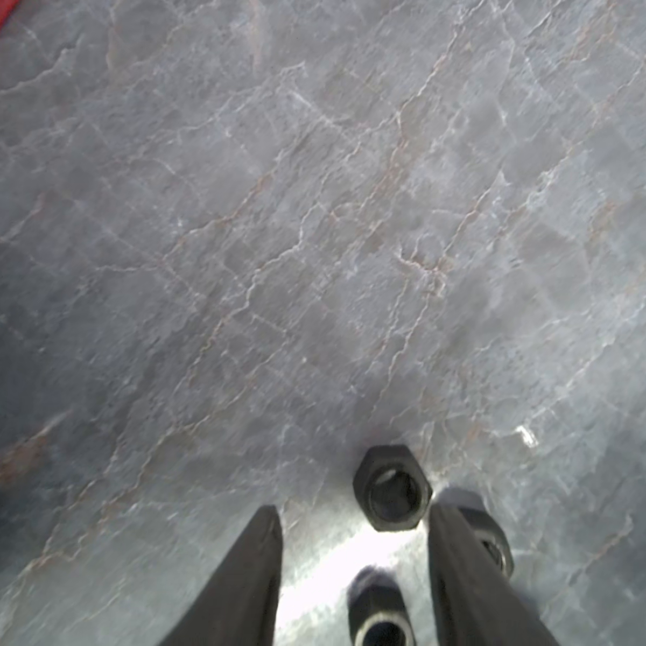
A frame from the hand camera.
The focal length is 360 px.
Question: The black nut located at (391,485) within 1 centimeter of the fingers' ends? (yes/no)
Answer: No.

